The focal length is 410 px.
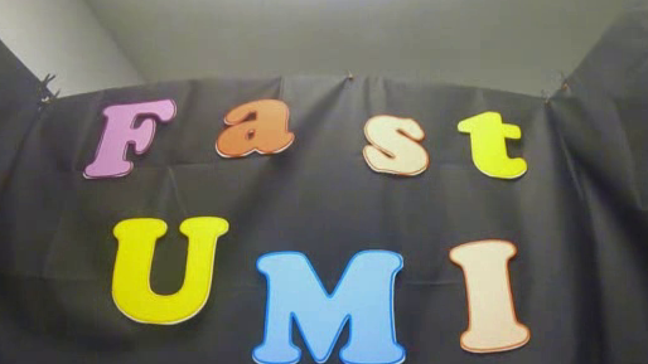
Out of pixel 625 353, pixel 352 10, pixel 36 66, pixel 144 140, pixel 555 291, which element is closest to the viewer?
pixel 625 353

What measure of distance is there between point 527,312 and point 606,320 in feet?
0.616

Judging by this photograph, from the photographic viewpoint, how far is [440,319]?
0.813 metres

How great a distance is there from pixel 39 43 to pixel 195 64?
1093mm

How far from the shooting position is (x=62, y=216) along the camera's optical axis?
1003 millimetres

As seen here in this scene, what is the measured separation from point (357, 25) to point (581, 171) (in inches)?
63.57

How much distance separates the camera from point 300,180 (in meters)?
1.062

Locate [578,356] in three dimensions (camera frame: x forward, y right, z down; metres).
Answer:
(0.693, 0.560, 0.391)

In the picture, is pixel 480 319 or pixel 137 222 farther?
pixel 137 222

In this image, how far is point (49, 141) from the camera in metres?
1.138

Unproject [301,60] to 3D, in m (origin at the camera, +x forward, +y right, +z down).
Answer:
(2.395, -0.130, -0.859)

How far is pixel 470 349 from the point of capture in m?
0.759

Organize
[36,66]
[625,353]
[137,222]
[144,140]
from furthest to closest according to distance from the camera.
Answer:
[36,66], [144,140], [137,222], [625,353]

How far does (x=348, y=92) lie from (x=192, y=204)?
23.86 inches

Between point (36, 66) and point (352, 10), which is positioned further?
point (352, 10)

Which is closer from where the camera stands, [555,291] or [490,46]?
[555,291]

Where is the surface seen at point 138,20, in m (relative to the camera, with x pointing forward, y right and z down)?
(2.115, -1.059, -1.201)

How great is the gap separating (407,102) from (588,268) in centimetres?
74.3

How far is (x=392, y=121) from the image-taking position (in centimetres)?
118.4

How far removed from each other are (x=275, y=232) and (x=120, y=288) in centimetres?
41.9

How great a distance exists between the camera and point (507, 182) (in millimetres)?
1034

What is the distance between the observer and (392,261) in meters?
0.912

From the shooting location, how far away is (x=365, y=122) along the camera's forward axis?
46.45 inches
